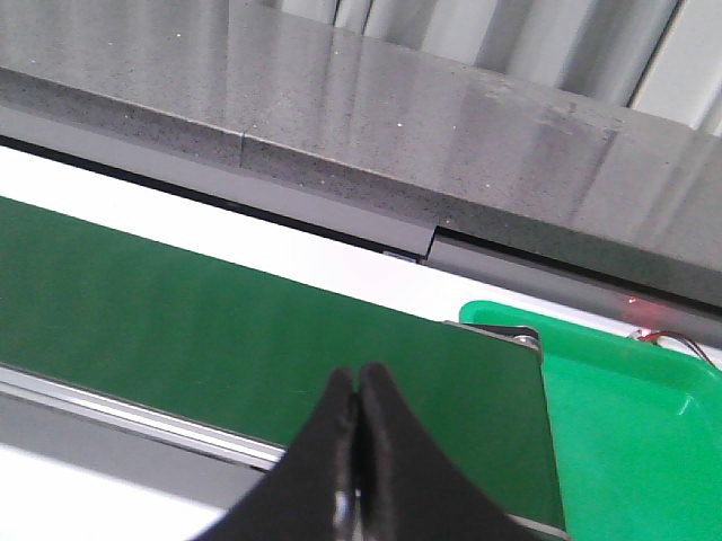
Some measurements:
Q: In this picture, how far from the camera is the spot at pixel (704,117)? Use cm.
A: 105.4
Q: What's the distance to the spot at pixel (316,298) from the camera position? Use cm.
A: 41.9
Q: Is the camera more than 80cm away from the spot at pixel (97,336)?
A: no
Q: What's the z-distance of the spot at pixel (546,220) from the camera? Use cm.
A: 56.7
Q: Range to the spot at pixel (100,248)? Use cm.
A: 41.1
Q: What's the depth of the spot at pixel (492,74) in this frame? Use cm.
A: 104.4
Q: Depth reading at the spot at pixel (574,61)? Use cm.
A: 106.4
